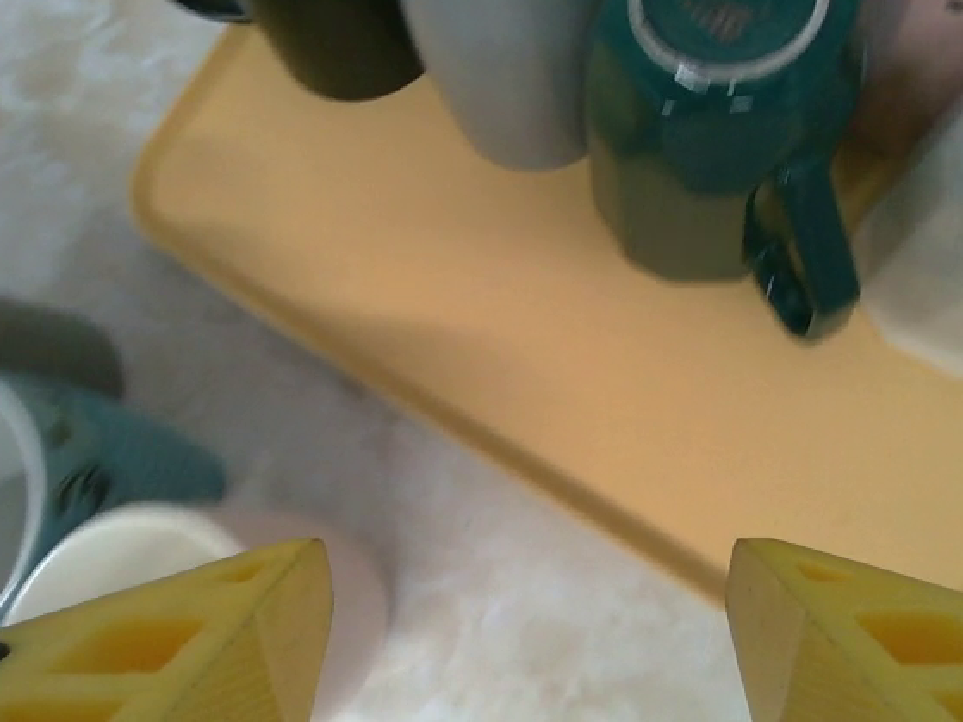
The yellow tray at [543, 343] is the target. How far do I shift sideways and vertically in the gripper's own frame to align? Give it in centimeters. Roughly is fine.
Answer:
Right: 1 cm; down: 5 cm.
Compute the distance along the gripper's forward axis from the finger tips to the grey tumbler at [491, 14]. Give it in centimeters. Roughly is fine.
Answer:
15 cm.
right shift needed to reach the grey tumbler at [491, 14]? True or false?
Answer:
False.
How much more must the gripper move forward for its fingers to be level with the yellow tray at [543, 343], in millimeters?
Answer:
166 mm.
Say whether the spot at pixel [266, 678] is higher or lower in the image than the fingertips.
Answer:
Lower.
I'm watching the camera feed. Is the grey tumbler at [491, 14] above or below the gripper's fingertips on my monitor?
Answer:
Above.
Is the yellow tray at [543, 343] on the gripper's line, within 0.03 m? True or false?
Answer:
False.
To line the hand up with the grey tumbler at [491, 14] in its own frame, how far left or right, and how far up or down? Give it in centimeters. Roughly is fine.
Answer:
Left: 1 cm; up: 7 cm.
